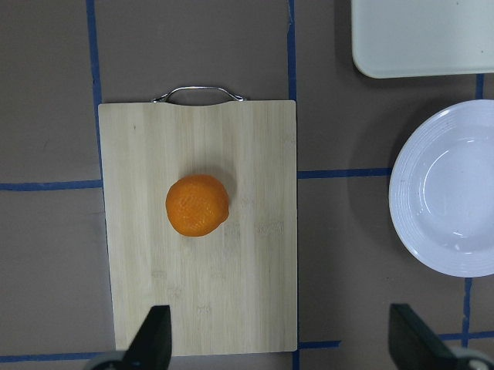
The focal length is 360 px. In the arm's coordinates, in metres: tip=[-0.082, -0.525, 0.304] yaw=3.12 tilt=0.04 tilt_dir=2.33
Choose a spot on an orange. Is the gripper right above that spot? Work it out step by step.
Orange: at (196, 203)
Spot straight below the gripper: (252, 199)
Error right in the image ~ -0.064 m
Error up in the image ~ 0.008 m
Image right, in the arm's axes = (cos(yaw), sin(yaw)) = (cos(3.12), sin(3.12)) = (-1.000, 0.022)
Image up, in the arm's axes = (-sin(yaw), cos(yaw)) = (-0.022, -1.000)
Move = error right * image right + error up * image up = -0.064 * (-1.000, 0.022) + 0.008 * (-0.022, -1.000) = (0.064, -0.009) m
Target = tip + move = (-0.082, -0.525) + (0.064, -0.009) = (-0.018, -0.534) m
Distance to move = sqrt(0.064**2 + (-0.009)**2) = 0.065 m
Lined up (within 0.02 m)? 0.065 >= 0.02, so no
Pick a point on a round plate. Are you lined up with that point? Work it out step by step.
Round plate: at (441, 185)
Spot straight below the gripper: (252, 199)
Error right in the image ~ 0.248 m
Error up in the image ~ 0.015 m
Image right, in the arm's axes = (cos(yaw), sin(yaw)) = (cos(3.12), sin(3.12)) = (-1.000, 0.022)
Image up, in the arm's axes = (-sin(yaw), cos(yaw)) = (-0.022, -1.000)
Move = error right * image right + error up * image up = 0.248 * (-1.000, 0.022) + 0.015 * (-0.022, -1.000) = (-0.248, -0.010) m
Target = tip + move = (-0.082, -0.525) + (-0.248, -0.010) = (-0.330, -0.535) m
Distance to move = sqrt((-0.248)**2 + (-0.010)**2) = 0.248 m
Lined up (within 0.02 m)? 0.248 >= 0.02, so no
